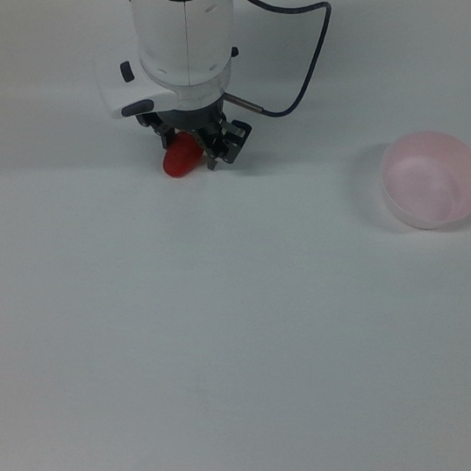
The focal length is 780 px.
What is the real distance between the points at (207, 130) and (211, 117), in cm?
3.9
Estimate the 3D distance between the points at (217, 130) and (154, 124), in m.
0.101
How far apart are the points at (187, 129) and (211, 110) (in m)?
0.035
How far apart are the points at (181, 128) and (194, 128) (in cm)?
1.4
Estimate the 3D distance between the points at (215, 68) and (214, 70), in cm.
0.2
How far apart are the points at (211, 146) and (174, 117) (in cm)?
9.1
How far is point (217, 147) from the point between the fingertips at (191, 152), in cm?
6.1
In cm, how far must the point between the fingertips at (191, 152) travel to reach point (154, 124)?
6.3
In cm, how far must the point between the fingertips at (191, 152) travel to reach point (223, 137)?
6.6
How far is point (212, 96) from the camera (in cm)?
74.8
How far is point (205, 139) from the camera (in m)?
0.857
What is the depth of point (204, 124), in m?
0.805
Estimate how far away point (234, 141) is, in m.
0.832
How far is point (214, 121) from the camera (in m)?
0.814
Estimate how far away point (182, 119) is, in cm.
78.5
